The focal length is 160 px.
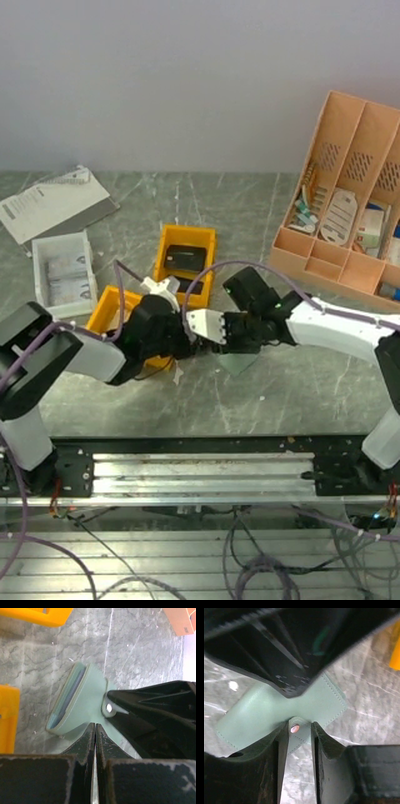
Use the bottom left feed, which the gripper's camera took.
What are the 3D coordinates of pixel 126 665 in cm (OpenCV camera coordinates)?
(4.3, -6.1, 24.2)

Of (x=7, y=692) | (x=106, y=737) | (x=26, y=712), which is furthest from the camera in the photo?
(x=26, y=712)

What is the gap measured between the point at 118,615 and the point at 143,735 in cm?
16.0

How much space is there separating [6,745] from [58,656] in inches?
3.60

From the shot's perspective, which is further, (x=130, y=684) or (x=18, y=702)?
(x=130, y=684)

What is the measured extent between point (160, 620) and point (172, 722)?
0.296 m

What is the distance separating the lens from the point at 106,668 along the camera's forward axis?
20.4 cm

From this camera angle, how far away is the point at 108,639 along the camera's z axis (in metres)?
0.201

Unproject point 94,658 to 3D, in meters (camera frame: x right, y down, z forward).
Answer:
(-0.004, -0.055, 0.184)

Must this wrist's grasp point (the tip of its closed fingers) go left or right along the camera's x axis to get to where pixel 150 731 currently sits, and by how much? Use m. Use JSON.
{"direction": "right", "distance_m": 0.049}

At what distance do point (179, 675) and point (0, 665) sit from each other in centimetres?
53.4

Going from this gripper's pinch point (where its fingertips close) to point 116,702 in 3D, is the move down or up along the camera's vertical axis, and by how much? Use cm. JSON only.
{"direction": "up", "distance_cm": 2.3}

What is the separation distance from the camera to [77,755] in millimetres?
76

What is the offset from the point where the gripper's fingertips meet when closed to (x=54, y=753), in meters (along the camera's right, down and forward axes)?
(-0.042, 0.027, 0.005)

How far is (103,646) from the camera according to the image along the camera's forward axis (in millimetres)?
195

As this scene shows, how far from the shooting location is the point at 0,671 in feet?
0.358

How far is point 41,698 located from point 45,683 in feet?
0.043

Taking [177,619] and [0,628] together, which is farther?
[177,619]

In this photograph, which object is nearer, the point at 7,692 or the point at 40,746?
the point at 7,692

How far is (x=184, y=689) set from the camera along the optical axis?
15.8 cm

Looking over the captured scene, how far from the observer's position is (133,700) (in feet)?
0.527

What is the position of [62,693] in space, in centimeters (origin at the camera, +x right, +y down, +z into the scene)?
(-3.3, -1.2, 15.1)

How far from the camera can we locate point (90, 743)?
0.093 metres

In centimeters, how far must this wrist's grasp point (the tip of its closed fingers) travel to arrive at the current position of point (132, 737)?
3.6

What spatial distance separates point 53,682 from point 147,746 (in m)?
0.104

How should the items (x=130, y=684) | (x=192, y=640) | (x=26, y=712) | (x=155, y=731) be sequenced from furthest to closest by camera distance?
(x=192, y=640) > (x=130, y=684) > (x=155, y=731) > (x=26, y=712)

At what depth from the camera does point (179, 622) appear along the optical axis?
1.227ft
